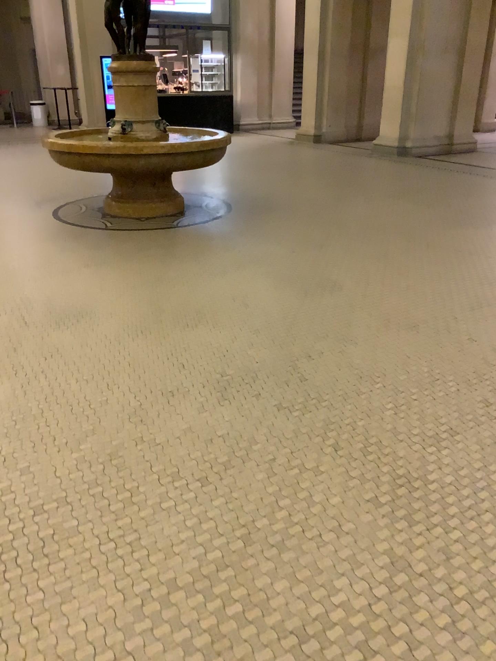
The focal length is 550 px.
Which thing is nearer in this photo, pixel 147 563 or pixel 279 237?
pixel 147 563

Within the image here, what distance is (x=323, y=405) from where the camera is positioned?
8.07 feet

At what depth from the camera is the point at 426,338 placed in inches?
121

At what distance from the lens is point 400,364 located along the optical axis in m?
2.81

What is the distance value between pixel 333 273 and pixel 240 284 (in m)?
0.73

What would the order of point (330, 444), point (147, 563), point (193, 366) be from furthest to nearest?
1. point (193, 366)
2. point (330, 444)
3. point (147, 563)

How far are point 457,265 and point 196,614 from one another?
3.48m

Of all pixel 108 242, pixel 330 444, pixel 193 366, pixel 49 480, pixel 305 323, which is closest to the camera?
pixel 49 480

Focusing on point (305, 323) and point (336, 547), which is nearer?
point (336, 547)

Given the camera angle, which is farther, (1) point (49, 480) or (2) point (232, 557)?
(1) point (49, 480)

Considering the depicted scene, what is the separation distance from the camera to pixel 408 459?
2107 mm

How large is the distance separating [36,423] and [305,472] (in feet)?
3.78

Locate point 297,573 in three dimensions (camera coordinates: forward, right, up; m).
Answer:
(1.63, 0.15, -0.74)

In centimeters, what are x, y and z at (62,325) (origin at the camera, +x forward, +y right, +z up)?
(325, -109, -1)

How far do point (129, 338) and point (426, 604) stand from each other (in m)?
2.06

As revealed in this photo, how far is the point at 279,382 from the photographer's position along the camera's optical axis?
2.64 m

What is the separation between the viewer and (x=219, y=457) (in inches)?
83.6

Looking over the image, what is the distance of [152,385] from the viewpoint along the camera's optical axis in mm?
2619

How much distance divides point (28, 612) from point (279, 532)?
30.0 inches

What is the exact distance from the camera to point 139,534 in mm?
1761

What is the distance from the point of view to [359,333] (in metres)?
3.15

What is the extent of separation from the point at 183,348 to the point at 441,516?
1.59 metres

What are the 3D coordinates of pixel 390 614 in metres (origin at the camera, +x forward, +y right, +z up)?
(1.50, 0.39, -0.80)
